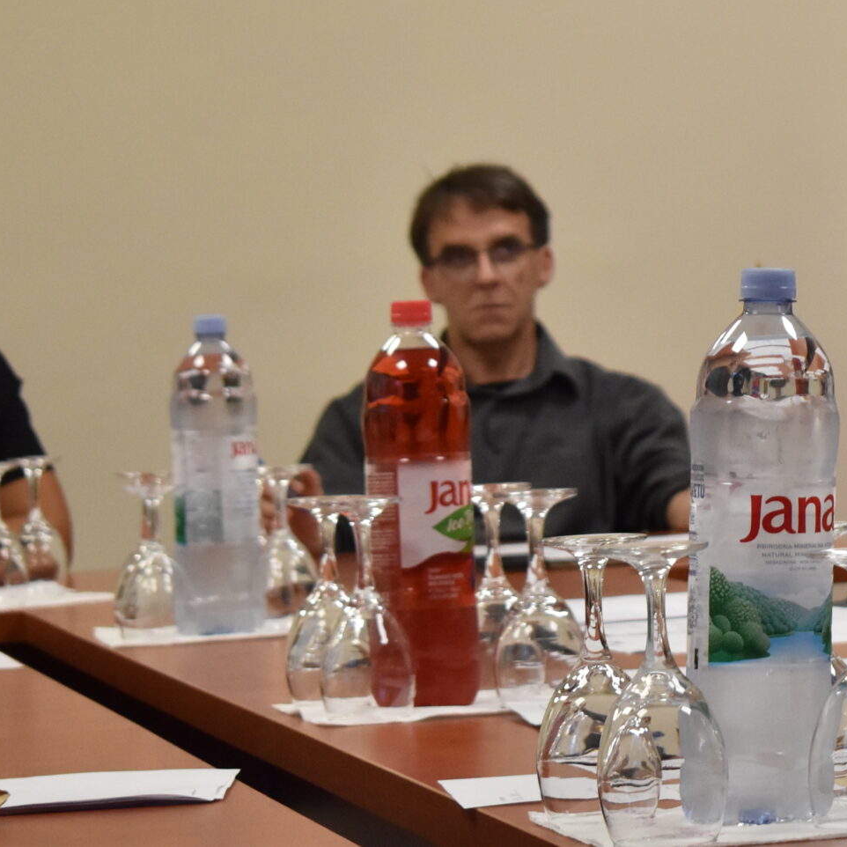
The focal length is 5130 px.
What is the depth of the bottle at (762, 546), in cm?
302.5
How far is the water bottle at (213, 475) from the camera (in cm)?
524.5
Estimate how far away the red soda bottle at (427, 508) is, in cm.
411.1
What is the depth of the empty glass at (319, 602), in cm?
421.5
